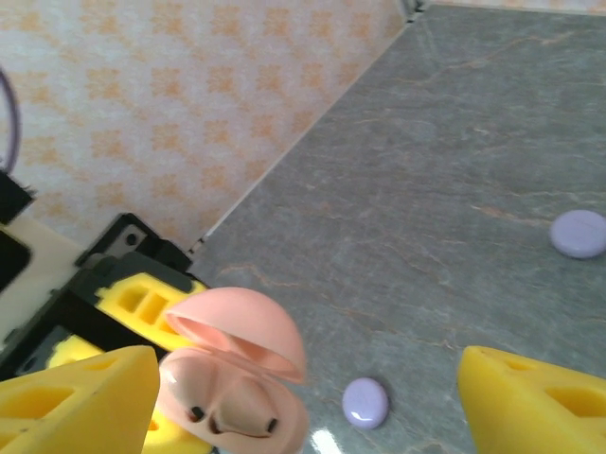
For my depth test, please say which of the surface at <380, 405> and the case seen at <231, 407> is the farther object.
the surface at <380, 405>

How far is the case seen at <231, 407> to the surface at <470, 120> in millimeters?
around 523 millimetres

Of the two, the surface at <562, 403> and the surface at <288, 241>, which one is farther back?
the surface at <288, 241>

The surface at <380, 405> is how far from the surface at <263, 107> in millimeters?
around 567 millimetres

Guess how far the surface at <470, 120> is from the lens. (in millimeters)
around 515 millimetres

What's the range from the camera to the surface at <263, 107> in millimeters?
around 727 millimetres

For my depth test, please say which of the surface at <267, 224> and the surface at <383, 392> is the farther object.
the surface at <267, 224>

